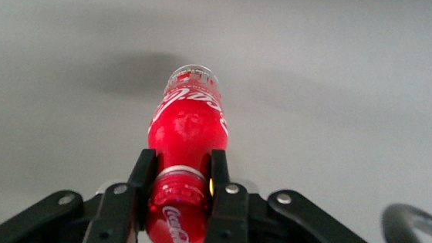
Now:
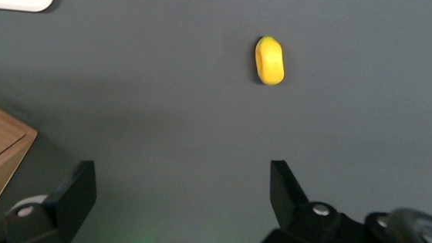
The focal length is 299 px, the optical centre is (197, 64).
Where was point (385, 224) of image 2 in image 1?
on the gripper
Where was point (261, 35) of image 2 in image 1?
hidden
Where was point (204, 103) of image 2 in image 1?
hidden
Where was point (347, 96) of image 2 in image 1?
hidden
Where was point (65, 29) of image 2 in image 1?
out of view
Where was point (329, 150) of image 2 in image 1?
out of view
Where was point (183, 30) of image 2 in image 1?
[107, 127]
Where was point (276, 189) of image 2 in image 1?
on the gripper
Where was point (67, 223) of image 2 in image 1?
on the gripper
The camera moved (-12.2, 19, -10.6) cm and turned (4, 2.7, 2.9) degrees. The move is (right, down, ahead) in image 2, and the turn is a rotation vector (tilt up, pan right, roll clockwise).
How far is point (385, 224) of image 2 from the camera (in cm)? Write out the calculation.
Same point in image 1: it moves with the camera, so can't triangulate
Depth ~ 8.9 cm
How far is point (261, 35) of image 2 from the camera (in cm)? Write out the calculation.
Same point in image 1: hidden, so can't triangulate
Depth ~ 53.5 cm
